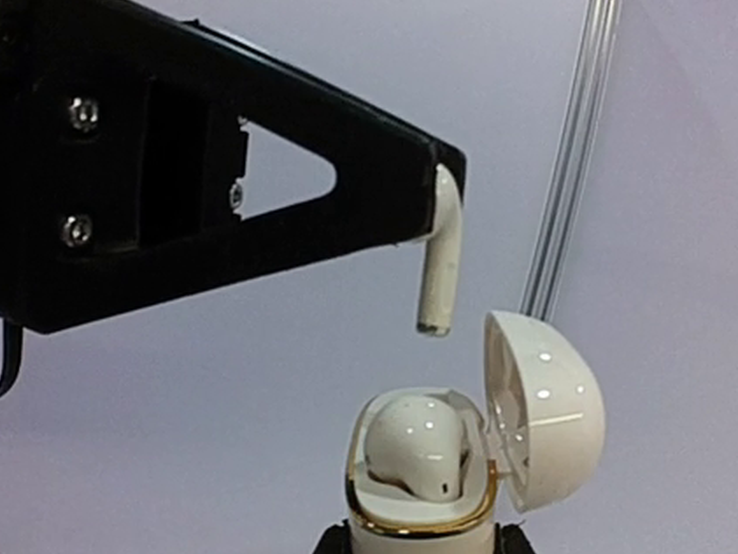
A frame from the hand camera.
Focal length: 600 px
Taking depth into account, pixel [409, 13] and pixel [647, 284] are 42 centimeters apart.
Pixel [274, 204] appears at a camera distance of 57 centimeters.
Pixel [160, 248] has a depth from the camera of 10 centimeters.
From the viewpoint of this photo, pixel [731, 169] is 58 centimeters away.
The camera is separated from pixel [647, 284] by 67 centimeters.
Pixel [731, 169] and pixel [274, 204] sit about 50 centimeters from each other.
